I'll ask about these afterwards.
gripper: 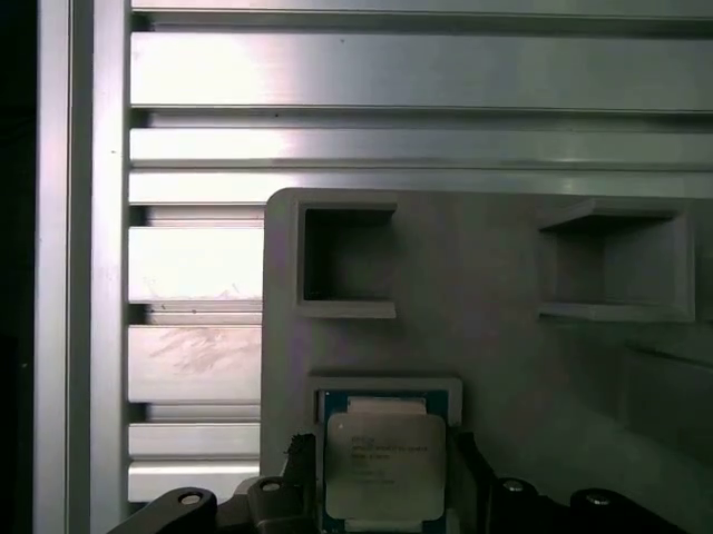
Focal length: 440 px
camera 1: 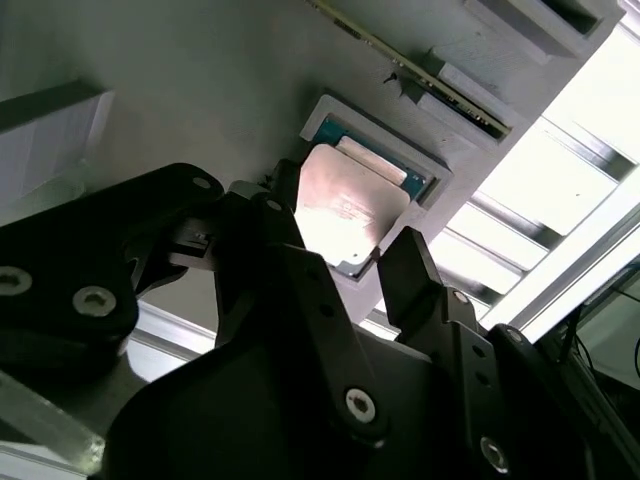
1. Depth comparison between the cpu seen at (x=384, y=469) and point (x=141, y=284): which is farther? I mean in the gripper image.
Point (x=141, y=284).
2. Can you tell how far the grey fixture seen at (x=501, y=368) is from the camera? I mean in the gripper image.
Close to 173 mm.
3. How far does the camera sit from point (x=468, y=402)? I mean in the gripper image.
173 mm.
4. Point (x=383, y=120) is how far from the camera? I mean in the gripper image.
Point (x=383, y=120) sits about 181 mm away.
